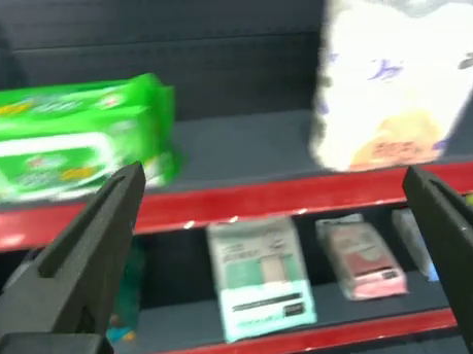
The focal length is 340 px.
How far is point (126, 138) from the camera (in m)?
0.30
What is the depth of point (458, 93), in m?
0.32
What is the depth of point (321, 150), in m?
0.39
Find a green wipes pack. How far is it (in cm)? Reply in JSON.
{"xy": [37, 143], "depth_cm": 28.5}
